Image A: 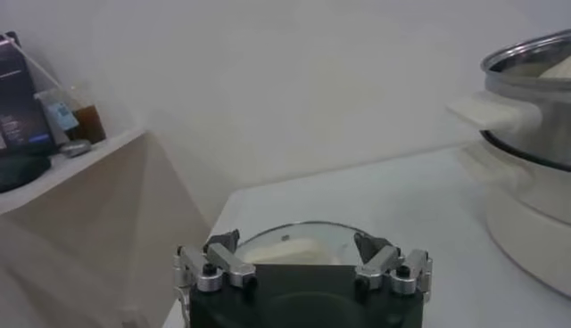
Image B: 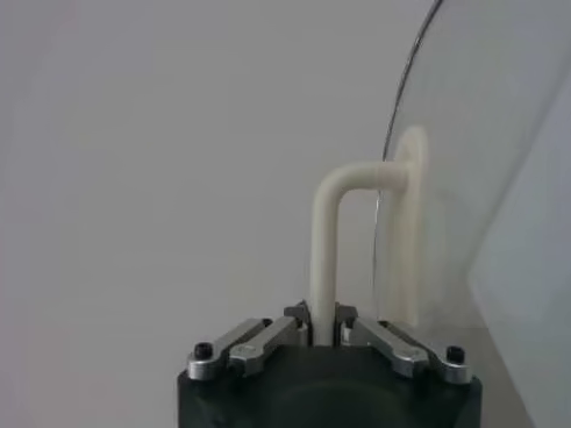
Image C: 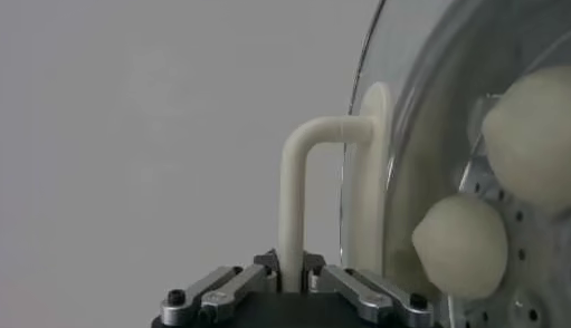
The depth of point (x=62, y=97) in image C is 489mm.
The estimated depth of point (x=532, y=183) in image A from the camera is 268mm.
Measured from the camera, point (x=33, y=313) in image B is 645mm away.
